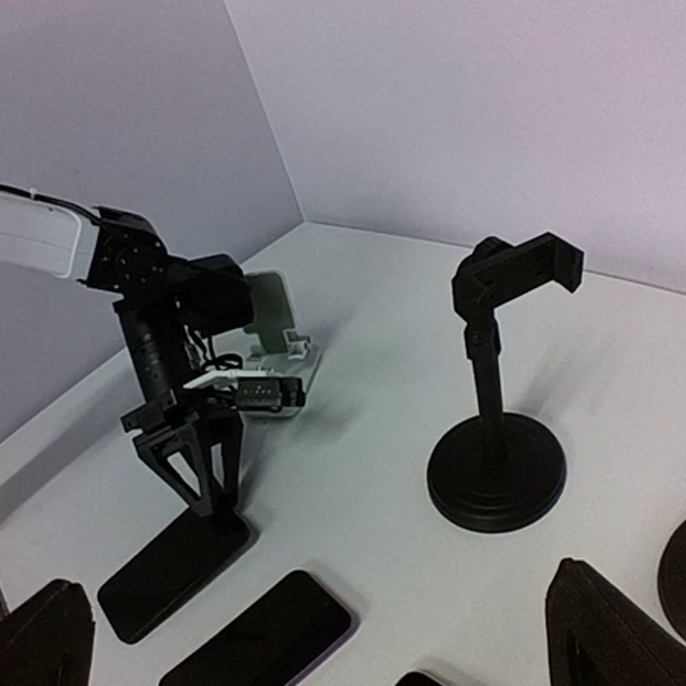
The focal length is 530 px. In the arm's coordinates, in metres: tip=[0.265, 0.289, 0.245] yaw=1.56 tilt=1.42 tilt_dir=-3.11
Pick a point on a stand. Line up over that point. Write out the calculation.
Stand: at (497, 473)
Where the gripper would land: below the image
Gap right in the image ≈ 0.081 m
Gap up in the image ≈ 0.205 m
Image right, in the arm's axes = (cos(yaw), sin(yaw)) = (cos(1.56), sin(1.56)) = (0.011, 1.000)
Image up, in the arm's axes = (-sin(yaw), cos(yaw)) = (-1.000, 0.011)
Move = gap right · image right + gap up · image up = 0.081 · (0.011, 1.000) + 0.205 · (-1.000, 0.011) = (-0.204, 0.083) m
Goal = tip + move = (0.265, 0.289) + (-0.204, 0.083) = (0.061, 0.372) m
Distance to move = √((-0.204)² + 0.083²) = 0.220 m
Lined up to begin with (within 0.02 m)? 0.220 ≥ 0.02, so no
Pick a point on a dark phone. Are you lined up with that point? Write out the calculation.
Dark phone: at (294, 622)
Where the gripper would land: below the image
Gap right in the image ≈ -0.085 m
Gap up in the image ≈ 0.118 m
Image right, in the arm's axes = (cos(yaw), sin(yaw)) = (cos(1.56), sin(1.56)) = (0.011, 1.000)
Image up, in the arm's axes = (-sin(yaw), cos(yaw)) = (-1.000, 0.011)
Move = gap right · image right + gap up · image up = -0.085 · (0.011, 1.000) + 0.118 · (-1.000, 0.011) = (-0.119, -0.084) m
Goal = tip + move = (0.265, 0.289) + (-0.119, -0.084) = (0.146, 0.205) m
Distance to move = √((-0.119)² + (-0.084)²) = 0.146 m
Lined up (within 0.02 m)? 0.146 ≥ 0.02, so no
